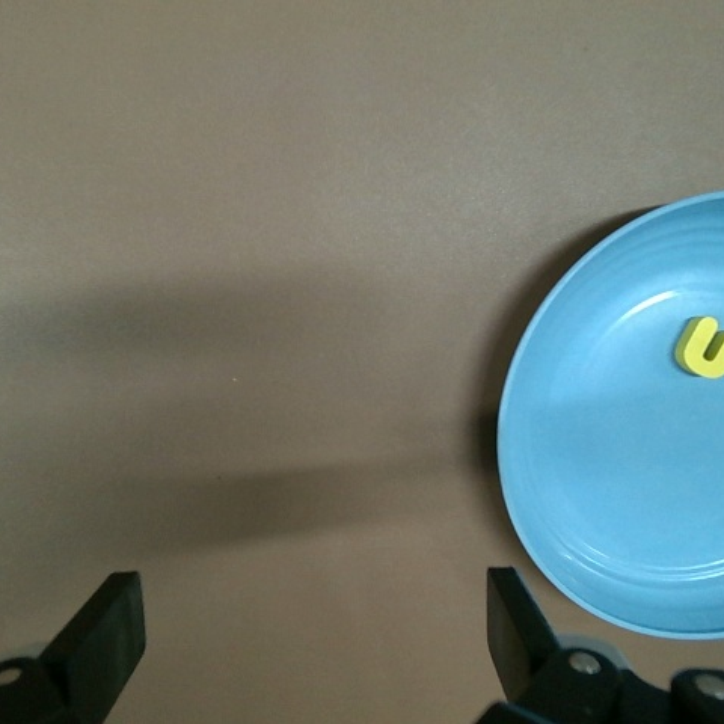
The camera sees the blue plate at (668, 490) at a depth of 0.27 meters.
Laterally, the blue plate lies away from the gripper tips by 0.16 meters to the right.
